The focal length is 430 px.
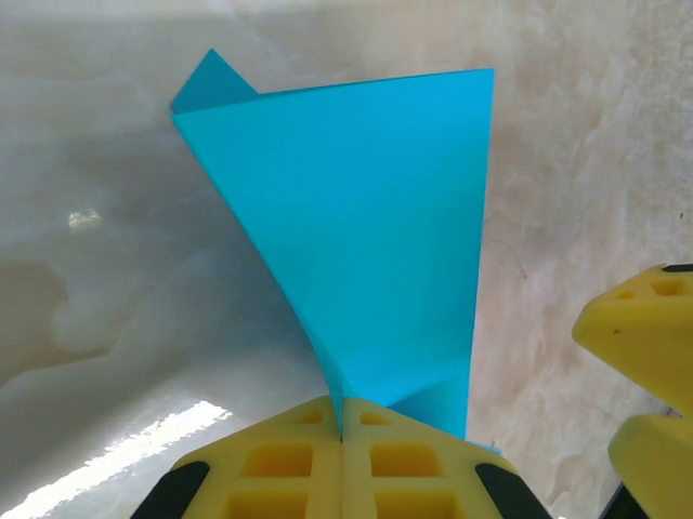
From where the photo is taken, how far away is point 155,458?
106 millimetres

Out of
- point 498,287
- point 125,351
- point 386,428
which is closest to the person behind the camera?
point 386,428

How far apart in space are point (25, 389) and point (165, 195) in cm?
5.1

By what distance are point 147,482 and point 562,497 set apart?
272 millimetres

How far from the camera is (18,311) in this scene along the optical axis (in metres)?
0.086

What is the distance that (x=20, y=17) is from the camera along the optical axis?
8.2cm

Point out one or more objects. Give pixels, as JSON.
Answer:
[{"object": "paper plane", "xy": [374, 216]}]

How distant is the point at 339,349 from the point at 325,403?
0.97 inches

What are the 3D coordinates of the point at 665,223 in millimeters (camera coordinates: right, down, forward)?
(276, -34, 357)

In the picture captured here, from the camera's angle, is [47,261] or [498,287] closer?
[47,261]

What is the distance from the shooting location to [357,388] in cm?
11.7

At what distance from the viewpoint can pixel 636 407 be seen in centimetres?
35.4

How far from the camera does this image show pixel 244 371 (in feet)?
0.393

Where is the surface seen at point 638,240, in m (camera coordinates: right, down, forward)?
(0.225, -0.017, 0.317)

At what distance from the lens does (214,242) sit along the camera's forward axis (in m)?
0.111

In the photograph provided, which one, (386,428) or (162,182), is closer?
(386,428)

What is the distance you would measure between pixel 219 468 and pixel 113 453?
0.179 feet

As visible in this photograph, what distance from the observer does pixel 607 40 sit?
250mm
